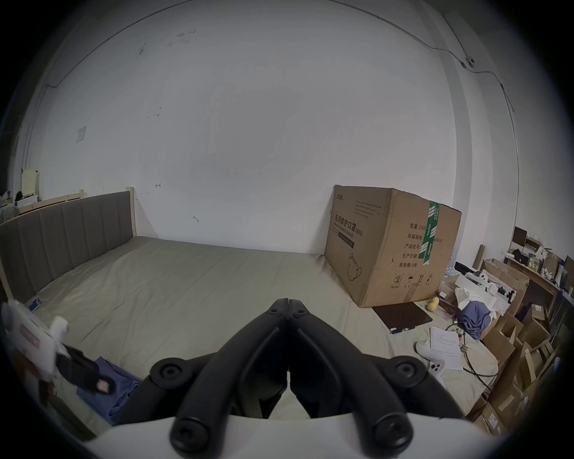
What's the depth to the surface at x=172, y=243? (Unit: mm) Roughly 1016 mm from the viewpoint.
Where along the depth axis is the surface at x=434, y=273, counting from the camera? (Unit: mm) Approximately 628 mm.
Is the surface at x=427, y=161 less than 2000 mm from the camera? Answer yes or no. Yes
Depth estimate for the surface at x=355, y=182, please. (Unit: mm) I'd estimate 1104 mm.
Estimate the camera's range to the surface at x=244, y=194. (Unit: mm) Roughly 1068 mm from the viewpoint.
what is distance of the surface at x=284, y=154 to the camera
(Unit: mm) Roughly 1025 mm.
